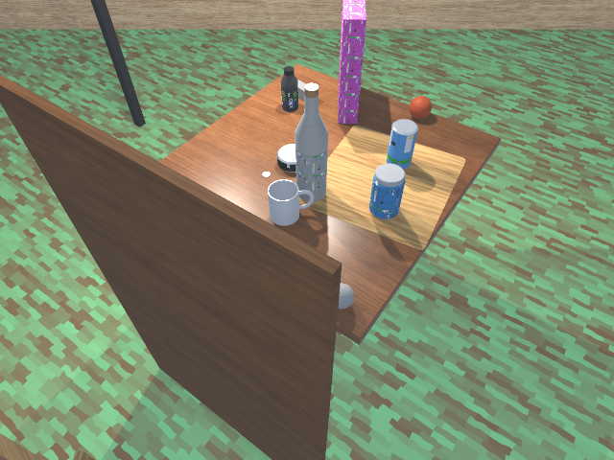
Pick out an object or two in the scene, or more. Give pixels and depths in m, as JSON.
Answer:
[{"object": "bottle", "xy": [290, 90], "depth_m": 1.338}, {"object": "box", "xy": [351, 59], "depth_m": 1.199}, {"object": "jar", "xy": [387, 191], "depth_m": 1.020}, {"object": "ball", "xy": [420, 107], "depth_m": 1.317}]

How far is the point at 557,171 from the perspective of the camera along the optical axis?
8.155ft

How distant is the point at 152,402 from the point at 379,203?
1.190 m

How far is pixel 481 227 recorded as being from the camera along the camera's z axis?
221.8 centimetres

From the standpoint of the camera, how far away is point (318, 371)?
74.5 centimetres

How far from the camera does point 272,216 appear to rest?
3.534ft

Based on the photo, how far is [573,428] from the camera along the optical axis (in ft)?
5.234

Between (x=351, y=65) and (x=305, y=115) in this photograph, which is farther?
(x=351, y=65)

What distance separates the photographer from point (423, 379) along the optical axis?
5.629 ft

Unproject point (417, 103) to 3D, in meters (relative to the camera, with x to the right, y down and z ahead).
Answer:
(0.324, -0.372, 1.319)

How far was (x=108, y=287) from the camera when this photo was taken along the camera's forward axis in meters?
2.005

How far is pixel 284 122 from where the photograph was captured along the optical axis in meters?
1.361

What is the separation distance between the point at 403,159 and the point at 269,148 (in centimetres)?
37.7

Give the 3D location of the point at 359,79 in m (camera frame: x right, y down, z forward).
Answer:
(0.144, -0.416, 1.240)

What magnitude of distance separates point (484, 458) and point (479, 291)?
0.689 metres

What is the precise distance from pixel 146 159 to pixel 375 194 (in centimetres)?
55.6

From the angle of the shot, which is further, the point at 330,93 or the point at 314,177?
the point at 330,93
